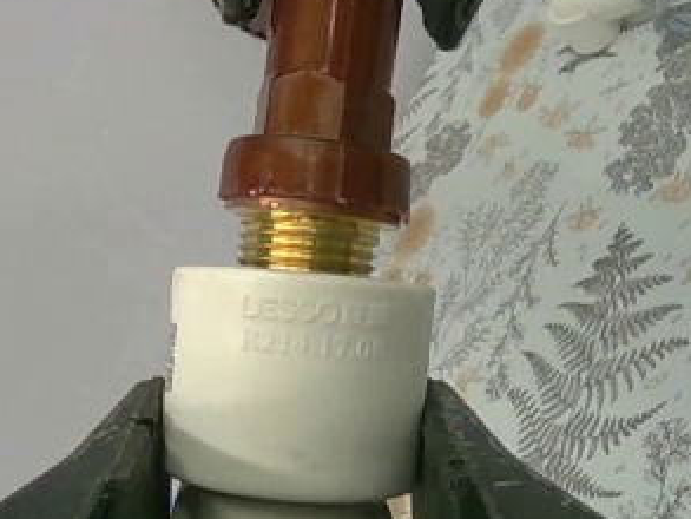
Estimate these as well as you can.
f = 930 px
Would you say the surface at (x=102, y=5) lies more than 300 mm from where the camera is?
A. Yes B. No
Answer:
A.
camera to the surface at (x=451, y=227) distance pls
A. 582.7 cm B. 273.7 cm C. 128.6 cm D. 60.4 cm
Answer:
D.
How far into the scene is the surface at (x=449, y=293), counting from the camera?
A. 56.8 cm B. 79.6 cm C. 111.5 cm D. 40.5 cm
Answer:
A.
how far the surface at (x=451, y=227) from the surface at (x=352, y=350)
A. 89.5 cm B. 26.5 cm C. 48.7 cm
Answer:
C.
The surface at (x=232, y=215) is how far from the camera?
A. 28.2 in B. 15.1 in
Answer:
A.
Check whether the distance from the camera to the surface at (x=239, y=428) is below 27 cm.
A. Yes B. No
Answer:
A.
